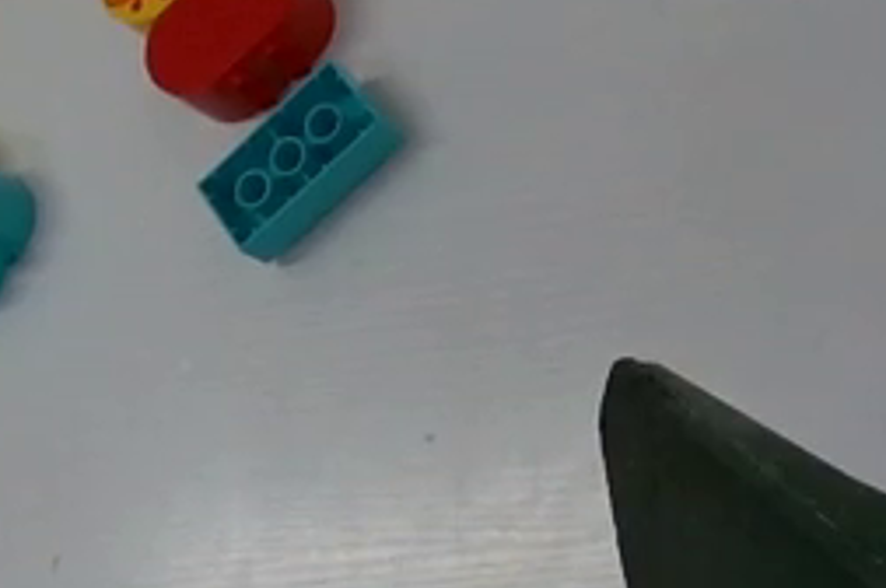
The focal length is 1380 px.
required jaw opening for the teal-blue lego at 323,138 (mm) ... 38
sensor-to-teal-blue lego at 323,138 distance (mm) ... 453
